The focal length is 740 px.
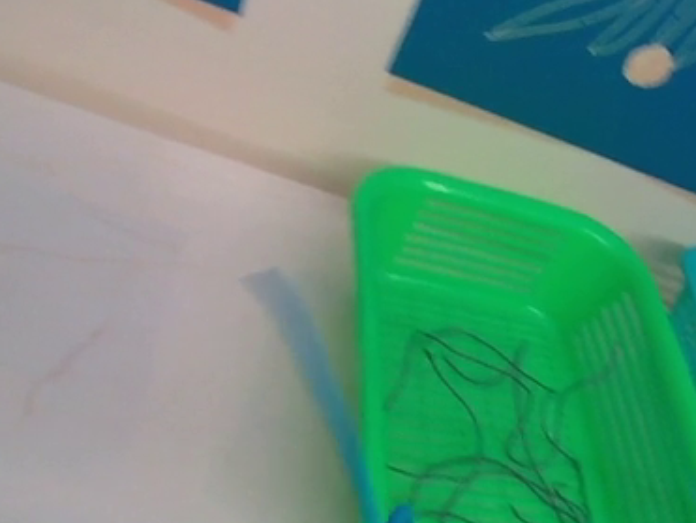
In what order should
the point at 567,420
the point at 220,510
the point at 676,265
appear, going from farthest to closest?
the point at 676,265, the point at 567,420, the point at 220,510

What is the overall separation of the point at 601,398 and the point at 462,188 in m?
0.204

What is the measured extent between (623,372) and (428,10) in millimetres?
320

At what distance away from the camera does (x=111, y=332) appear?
0.509 meters

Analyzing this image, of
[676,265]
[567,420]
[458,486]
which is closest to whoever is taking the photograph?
[458,486]

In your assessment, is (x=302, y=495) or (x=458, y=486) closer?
(x=302, y=495)

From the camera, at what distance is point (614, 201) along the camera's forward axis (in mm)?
679

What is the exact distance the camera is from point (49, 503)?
1.368 feet

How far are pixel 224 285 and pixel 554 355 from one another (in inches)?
11.40

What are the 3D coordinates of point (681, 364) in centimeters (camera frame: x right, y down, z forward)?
(25.1, 7.7, 54.3)

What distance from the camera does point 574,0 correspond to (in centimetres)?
56.1

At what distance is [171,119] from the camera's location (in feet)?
2.182

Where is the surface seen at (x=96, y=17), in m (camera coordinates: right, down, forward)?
(-0.201, -0.194, 0.609)

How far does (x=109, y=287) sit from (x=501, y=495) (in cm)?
32.1

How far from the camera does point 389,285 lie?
626 mm

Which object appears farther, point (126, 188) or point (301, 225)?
point (301, 225)

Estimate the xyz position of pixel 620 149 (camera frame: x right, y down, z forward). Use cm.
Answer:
(23.5, -9.6, 64.2)

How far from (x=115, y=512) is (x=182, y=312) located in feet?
0.528

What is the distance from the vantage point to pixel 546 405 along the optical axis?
0.594 meters

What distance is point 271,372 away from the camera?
1.745 ft

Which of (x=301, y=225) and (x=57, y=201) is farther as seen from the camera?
(x=301, y=225)

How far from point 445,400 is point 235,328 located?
0.556 feet

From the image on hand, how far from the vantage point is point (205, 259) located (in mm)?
583
